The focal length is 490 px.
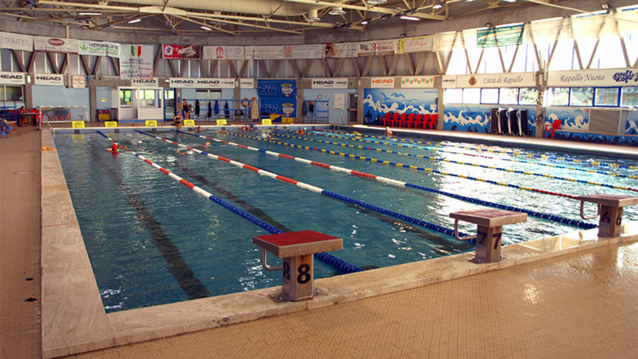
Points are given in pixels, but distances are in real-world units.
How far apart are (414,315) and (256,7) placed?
19128mm

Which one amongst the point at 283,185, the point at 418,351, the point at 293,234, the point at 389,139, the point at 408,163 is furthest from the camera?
the point at 389,139

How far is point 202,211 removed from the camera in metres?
7.61

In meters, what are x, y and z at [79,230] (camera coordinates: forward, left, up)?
(5.60, 2.74, -0.58)

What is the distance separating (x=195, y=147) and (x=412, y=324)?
14780 millimetres

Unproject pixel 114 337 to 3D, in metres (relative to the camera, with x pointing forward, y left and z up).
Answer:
(2.85, 1.19, -0.92)

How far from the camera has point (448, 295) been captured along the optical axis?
3678 millimetres

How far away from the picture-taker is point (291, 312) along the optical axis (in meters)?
3.35

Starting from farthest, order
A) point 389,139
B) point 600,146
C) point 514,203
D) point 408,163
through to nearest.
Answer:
1. point 389,139
2. point 600,146
3. point 408,163
4. point 514,203

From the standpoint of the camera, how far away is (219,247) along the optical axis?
5.91 meters

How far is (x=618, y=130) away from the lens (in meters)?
18.6

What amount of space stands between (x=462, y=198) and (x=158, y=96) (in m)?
25.4

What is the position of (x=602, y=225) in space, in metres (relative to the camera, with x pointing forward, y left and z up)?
(5.29, -3.05, -0.49)

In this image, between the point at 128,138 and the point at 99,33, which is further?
the point at 99,33

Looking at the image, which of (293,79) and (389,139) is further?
(293,79)

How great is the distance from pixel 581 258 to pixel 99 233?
5.57 m

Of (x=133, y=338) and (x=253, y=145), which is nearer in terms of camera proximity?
(x=133, y=338)

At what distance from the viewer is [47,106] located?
87.3 ft

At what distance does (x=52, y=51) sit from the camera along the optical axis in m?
26.4

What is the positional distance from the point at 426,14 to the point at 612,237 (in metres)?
19.0

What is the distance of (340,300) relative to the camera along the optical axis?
139 inches

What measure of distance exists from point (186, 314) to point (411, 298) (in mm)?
1605

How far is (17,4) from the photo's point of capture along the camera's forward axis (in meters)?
24.2
